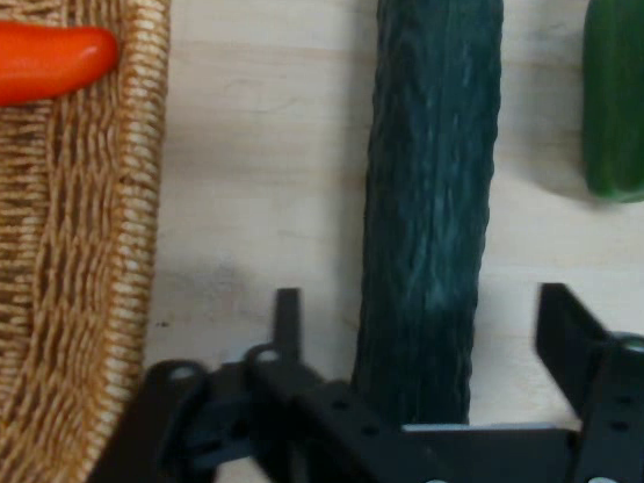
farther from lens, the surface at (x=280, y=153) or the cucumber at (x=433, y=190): surface at (x=280, y=153)
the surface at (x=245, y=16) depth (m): 0.25
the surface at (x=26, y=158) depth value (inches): 9
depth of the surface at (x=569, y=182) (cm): 25
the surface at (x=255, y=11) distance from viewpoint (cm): 25
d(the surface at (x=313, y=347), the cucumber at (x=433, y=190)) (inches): 3
